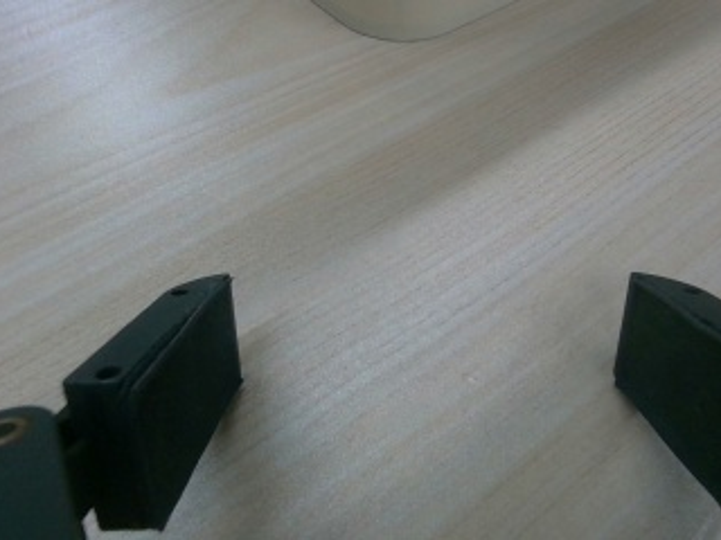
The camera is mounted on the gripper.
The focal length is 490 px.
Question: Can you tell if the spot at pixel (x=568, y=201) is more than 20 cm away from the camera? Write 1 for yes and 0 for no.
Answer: 0

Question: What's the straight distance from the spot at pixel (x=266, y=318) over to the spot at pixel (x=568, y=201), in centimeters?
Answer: around 8.1 cm

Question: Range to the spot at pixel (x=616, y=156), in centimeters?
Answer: around 13.0 cm

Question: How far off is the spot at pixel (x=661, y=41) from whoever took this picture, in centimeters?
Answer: around 15.2 cm

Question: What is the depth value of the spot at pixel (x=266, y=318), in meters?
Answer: around 0.112 m

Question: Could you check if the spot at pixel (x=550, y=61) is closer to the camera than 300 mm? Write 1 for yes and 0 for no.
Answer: 1

